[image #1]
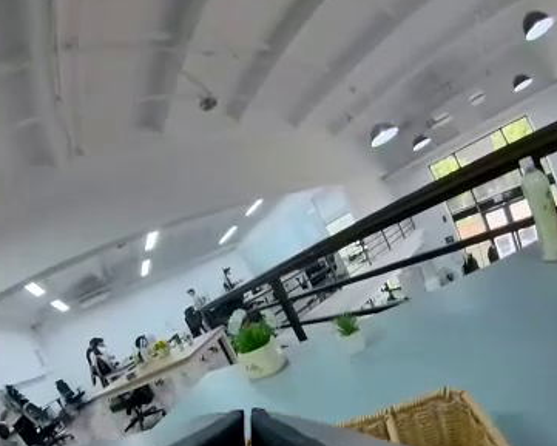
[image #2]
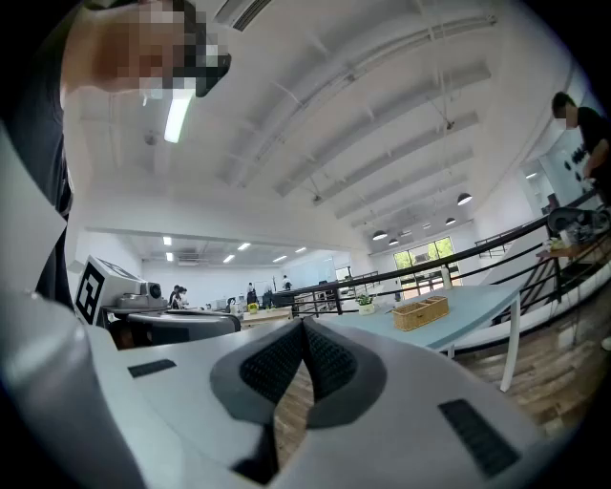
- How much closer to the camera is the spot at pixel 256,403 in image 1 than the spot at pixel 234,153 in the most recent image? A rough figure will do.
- 1.9 m
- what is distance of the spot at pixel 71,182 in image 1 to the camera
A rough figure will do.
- approximately 2.3 m
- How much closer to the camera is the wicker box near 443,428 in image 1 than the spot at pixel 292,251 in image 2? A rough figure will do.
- 5.7 m
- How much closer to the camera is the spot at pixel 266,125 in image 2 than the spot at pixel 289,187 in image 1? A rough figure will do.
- 2.4 m
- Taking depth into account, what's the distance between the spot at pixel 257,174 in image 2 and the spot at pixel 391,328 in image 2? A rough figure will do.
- approximately 3.2 m
